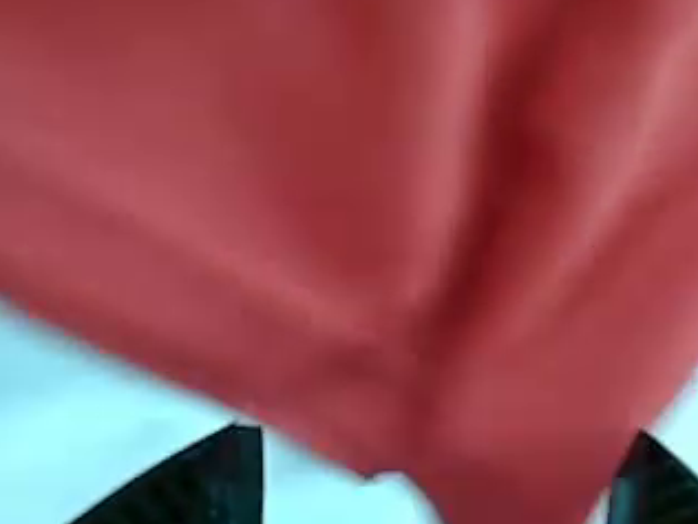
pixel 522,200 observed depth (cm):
13.4
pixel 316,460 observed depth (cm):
16.4
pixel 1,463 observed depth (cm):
14.2
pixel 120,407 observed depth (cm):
14.3
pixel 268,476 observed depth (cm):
16.2
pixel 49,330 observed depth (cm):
13.0
